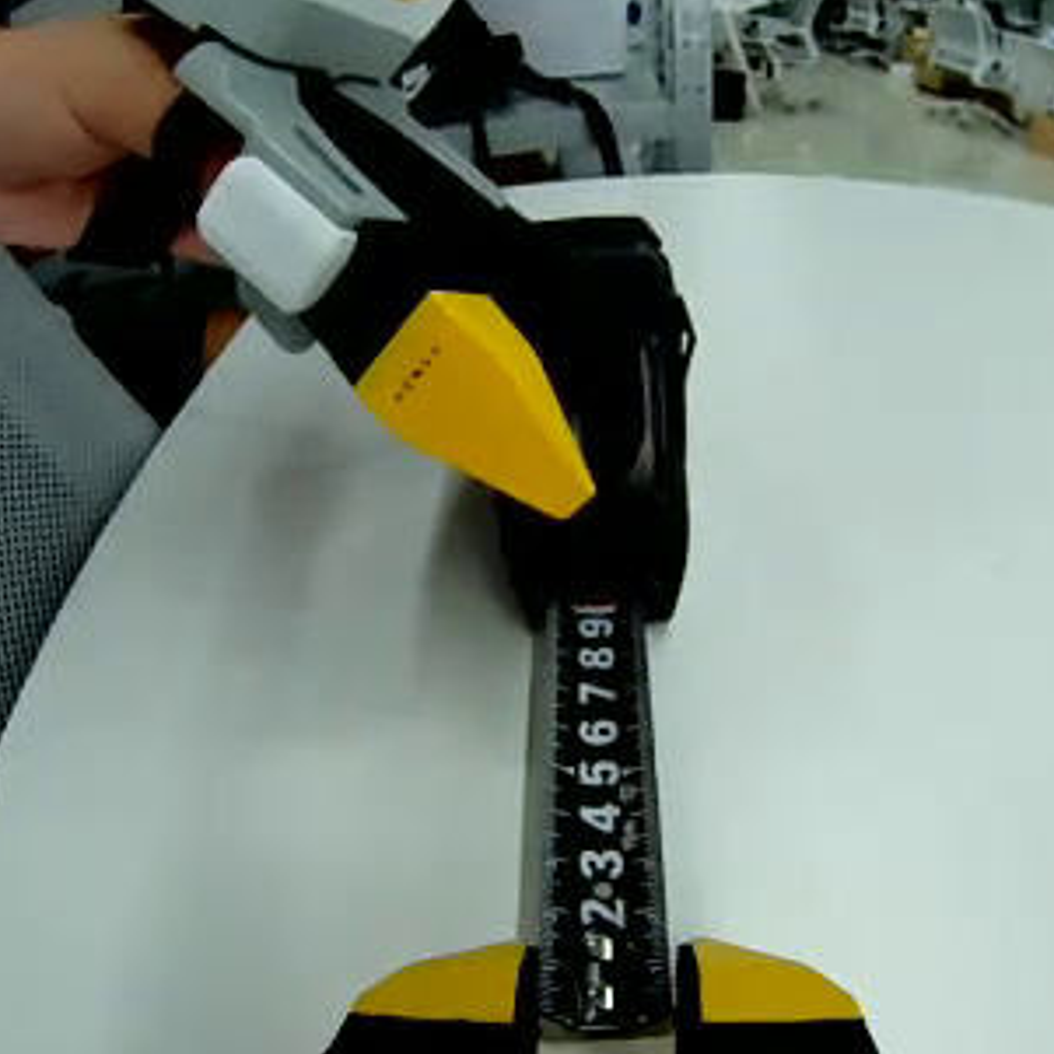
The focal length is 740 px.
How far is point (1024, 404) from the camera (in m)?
0.259
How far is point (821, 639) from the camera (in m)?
0.191
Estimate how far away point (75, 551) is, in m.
0.246
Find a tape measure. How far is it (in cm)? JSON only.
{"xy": [604, 912], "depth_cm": 12.0}
